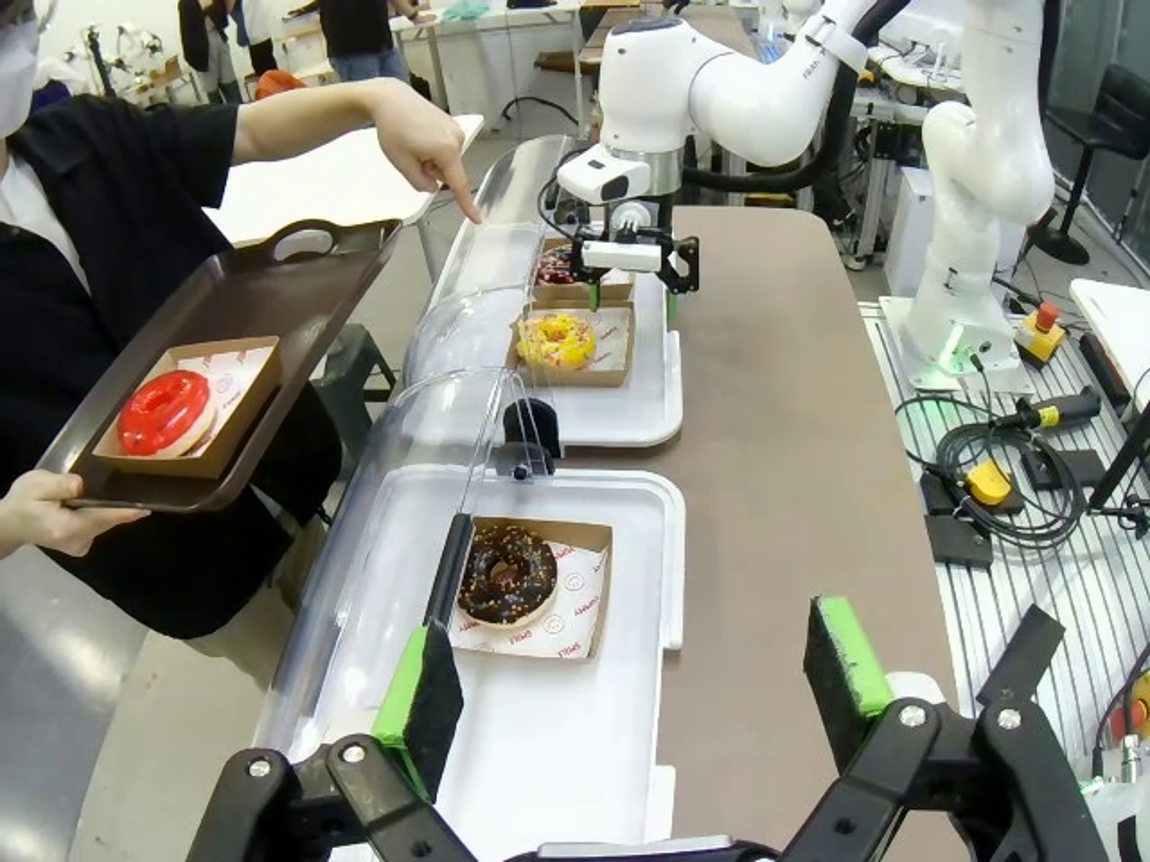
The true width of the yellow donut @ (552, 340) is nine centimetres.
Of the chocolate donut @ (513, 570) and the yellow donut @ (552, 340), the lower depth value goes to the chocolate donut.
